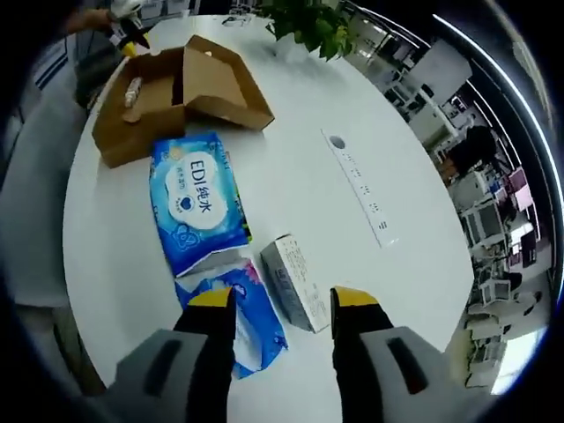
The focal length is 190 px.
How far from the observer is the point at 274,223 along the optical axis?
10.72 inches

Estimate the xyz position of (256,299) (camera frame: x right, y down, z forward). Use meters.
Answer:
(-0.027, 0.094, 0.174)

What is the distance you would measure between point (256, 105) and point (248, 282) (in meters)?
0.320

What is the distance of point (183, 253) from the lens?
186mm

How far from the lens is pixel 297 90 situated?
452 mm

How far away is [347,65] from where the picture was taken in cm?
78.8

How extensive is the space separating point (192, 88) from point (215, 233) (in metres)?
0.234

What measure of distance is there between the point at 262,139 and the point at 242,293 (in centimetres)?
26.8

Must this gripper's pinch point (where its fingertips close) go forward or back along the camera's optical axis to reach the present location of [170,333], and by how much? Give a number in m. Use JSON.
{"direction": "back", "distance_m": 0.074}

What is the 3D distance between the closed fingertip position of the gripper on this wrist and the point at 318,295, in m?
0.077

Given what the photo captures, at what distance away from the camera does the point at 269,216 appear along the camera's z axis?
10.79 inches

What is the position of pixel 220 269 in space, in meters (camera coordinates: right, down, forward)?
(-0.066, 0.065, 0.183)

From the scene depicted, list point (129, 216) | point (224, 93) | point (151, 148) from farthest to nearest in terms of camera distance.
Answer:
point (224, 93), point (151, 148), point (129, 216)

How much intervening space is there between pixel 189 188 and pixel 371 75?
16.664ft

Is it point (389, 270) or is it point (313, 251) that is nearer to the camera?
point (313, 251)

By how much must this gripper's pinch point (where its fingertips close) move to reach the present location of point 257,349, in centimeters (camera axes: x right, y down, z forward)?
(-3.6, 8.5, 1.6)

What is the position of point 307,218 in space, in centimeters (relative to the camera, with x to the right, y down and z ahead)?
(3.9, 1.7, 29.2)

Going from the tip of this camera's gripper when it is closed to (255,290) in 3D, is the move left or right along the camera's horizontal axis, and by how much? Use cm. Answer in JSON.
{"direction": "left", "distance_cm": 4.0}

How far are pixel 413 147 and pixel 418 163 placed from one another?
0.307 ft

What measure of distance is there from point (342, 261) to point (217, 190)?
21.7 centimetres

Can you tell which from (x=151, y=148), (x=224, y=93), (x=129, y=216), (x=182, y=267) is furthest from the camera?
(x=224, y=93)

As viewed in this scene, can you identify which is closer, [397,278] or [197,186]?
[197,186]

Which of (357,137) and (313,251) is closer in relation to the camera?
(313,251)

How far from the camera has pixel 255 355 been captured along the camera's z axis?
0.140m

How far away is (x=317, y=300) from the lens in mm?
184

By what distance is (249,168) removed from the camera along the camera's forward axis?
29.6 centimetres

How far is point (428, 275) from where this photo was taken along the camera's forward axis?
1.114 feet
